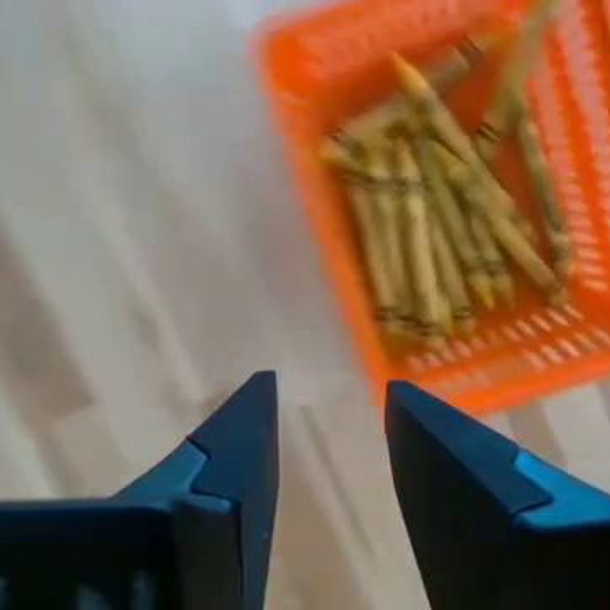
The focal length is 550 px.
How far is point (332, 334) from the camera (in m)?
0.250
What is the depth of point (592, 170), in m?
0.203
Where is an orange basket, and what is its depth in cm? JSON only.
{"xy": [537, 349], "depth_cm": 21.2}
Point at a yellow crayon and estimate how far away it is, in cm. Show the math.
Location: (431, 109)
Edge pixels: (393, 57), (526, 235)
Apparent size = sqrt((526 - 393)**2 + (235 - 57)**2) = 222 px
True size ~ 8.8 cm
Distance from the camera = focal length * true size / apparent size = 550 * 8.8 / 222 = 21.8 cm
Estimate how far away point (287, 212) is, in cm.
23.8
